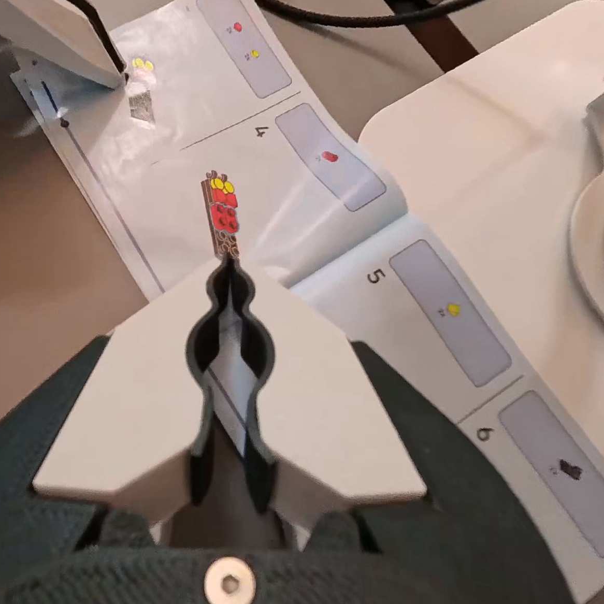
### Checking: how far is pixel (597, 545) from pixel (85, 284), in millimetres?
193 mm.

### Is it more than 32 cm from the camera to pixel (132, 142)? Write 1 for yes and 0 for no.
0

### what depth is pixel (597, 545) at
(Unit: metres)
0.156 m.

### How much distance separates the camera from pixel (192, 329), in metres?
0.095 m.

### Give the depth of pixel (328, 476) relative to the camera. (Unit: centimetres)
6.8 cm.

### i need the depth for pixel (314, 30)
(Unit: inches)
7.4 in.

